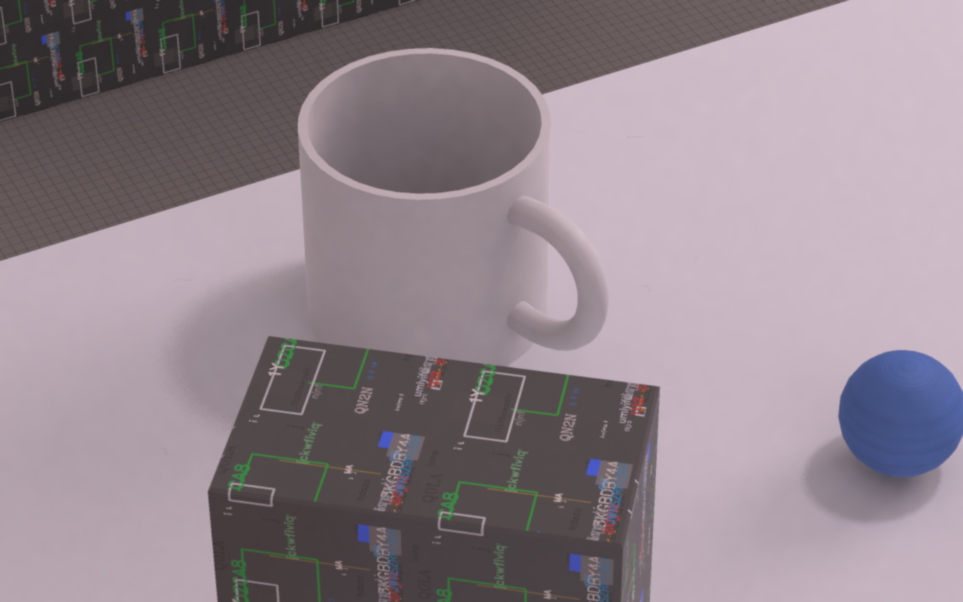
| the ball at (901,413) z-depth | 35 in |
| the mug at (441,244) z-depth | 36 in |
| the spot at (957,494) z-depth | 36 in |
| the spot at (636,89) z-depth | 43 in |
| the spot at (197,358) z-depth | 38 in |
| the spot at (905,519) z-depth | 36 in |
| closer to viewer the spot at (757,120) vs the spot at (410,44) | the spot at (757,120) |
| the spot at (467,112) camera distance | 38 in |
